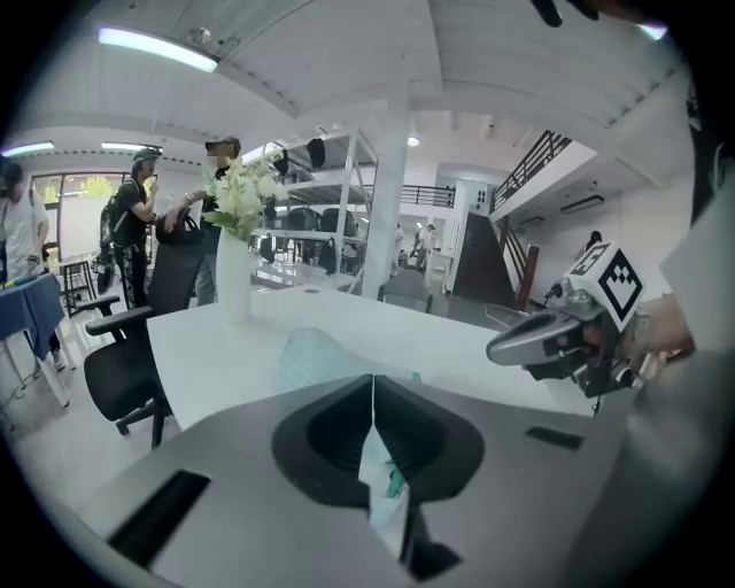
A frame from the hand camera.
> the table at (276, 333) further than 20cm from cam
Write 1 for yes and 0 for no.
1
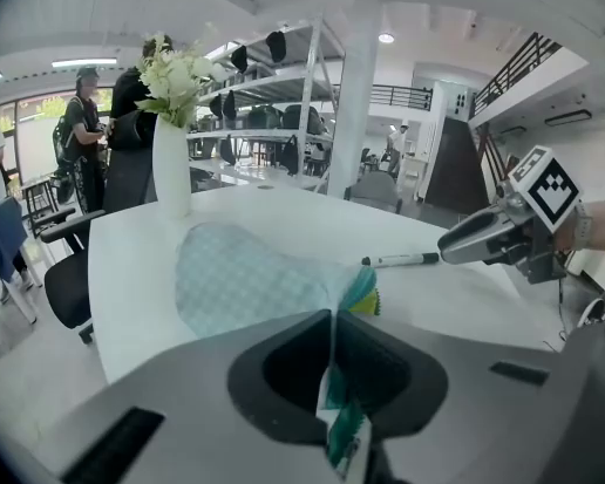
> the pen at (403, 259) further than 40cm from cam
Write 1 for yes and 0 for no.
0
